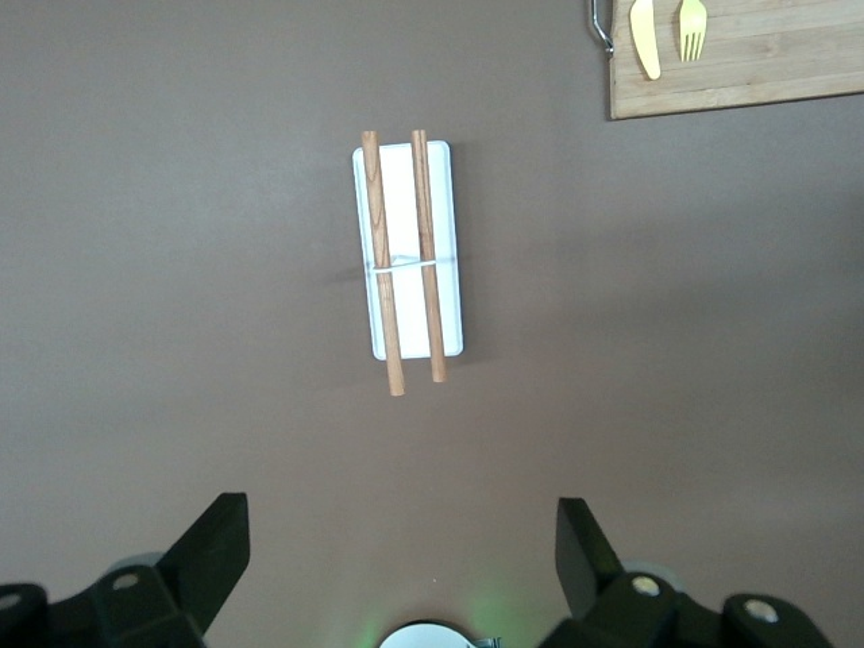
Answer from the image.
Teleop check — nudging the hand 200 mm forward, would it still be short of the white tray located at (408, 250)?
yep
on the wrist cam picture how far up or down is the white tray located at (408, 250) from where the fingers aim
Use a full sentence.
In the tool frame, the up-or-down offset from the tool line to the white tray located at (408, 250) is 111 mm up.
